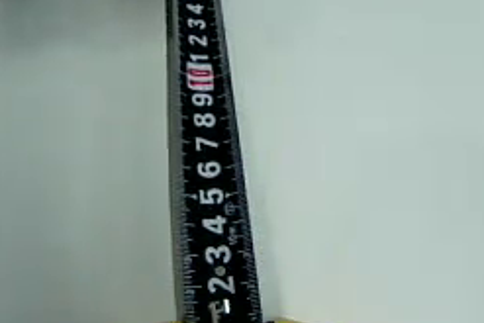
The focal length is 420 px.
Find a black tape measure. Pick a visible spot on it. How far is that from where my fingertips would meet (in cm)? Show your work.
Where the fingertips would meet: pixel (228, 319), depth ≈ 12.5 cm
Black tape measure: pixel (210, 196), depth ≈ 13.0 cm
Forward = object depth - fingertip depth = 13.0 - 12.5 = 0.5 cm
Right of the fingertips ≈ -0.6 cm
Down from the fingertips ≈ -4.0 cm
Distance = √(forward² + right² + down²) = √(0.5² + (-0.6)² + (-4.0)²) = 4.1 cm
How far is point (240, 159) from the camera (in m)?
0.139
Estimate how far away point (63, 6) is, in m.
0.201
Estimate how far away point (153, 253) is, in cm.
13.7
